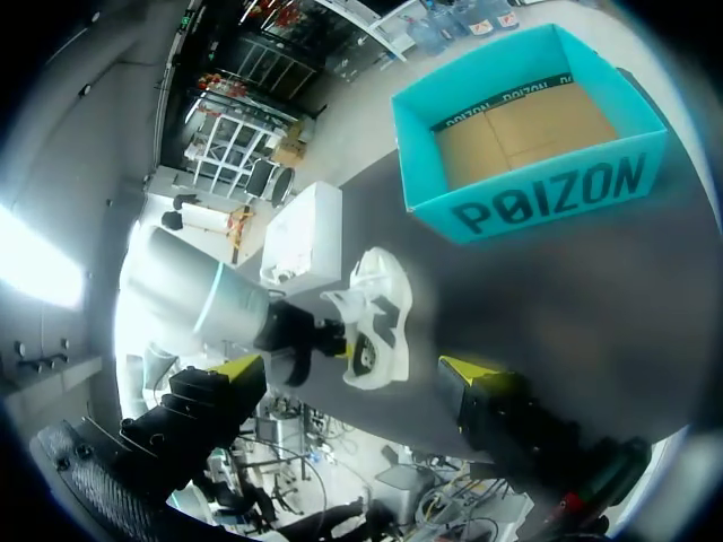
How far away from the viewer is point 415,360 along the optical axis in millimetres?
430

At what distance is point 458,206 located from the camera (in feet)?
0.915

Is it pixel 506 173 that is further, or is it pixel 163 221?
pixel 163 221

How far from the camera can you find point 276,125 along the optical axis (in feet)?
9.190

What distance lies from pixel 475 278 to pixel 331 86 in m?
4.181

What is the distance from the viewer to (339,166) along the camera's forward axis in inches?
90.72

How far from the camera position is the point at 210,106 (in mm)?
2128

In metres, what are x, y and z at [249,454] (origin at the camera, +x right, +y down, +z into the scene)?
(-1.982, 3.398, 3.212)

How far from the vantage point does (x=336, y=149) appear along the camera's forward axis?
96.68 inches

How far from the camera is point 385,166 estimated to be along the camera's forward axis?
588 mm

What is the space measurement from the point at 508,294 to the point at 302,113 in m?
3.897

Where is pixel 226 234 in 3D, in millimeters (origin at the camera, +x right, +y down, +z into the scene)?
(-2745, -854, 4568)

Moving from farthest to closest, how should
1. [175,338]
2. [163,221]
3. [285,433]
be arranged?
[163,221] → [285,433] → [175,338]

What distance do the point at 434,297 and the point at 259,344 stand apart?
31.0 cm

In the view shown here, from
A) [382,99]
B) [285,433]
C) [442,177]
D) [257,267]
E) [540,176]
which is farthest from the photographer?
[382,99]

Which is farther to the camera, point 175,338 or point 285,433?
point 285,433

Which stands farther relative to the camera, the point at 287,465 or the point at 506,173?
the point at 287,465

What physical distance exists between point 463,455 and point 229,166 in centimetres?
459.5

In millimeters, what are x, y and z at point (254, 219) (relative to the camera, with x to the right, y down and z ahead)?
(-1931, -1055, 4272)

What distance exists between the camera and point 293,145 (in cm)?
302.2

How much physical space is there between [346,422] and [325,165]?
261.0 cm

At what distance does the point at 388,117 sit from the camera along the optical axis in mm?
1857

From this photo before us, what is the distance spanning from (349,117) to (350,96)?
0.490m
